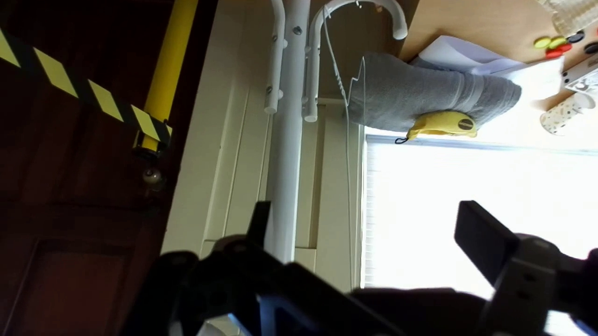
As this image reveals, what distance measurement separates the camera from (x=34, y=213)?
105.3 cm

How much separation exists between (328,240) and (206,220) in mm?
355

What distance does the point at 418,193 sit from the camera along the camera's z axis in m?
1.027

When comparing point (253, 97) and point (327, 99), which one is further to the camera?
point (253, 97)

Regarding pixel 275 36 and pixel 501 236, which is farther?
pixel 275 36

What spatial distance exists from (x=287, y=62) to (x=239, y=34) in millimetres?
897

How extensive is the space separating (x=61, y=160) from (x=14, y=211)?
198 millimetres

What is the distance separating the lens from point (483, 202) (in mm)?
1017

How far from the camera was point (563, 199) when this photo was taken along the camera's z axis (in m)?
1.021

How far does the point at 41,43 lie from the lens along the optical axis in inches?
50.65

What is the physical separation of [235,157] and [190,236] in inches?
10.82

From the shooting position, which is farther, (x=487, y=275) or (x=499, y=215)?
(x=499, y=215)

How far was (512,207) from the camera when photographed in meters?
1.013

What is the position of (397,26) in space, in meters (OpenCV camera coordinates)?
(0.126, -0.189, 0.451)

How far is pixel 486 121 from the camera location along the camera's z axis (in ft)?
2.952

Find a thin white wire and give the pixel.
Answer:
(347, 154)

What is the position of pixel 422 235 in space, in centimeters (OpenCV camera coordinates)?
(34.6, 18.9, 98.3)

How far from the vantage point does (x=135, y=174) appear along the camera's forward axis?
3.563ft
